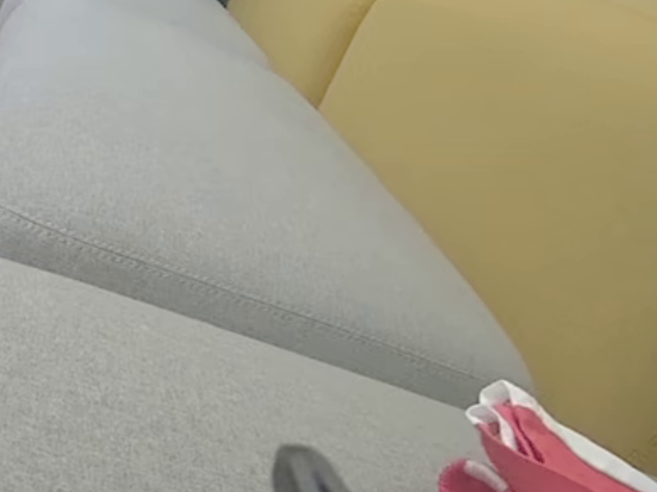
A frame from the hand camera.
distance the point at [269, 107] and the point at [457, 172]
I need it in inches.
Roughly 10.5 inches.
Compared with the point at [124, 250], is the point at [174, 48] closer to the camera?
No.
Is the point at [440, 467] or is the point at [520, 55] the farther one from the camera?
The point at [520, 55].
